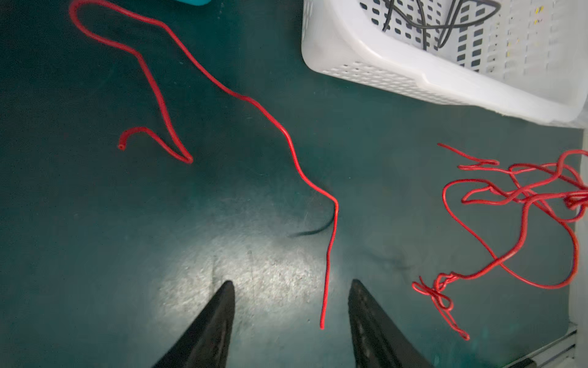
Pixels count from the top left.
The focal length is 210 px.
### is the white basket at (511, 65) left of the jaws
Return a boolean.
false

### in gripper frame, up/down to the white basket at (511, 65)? Tell me briefly.
Estimate: 0.088 metres up.

### How far past the fingertips, in the pointing direction, is the white basket at (511, 65)? Tell me briefly.
0.168 metres ahead.

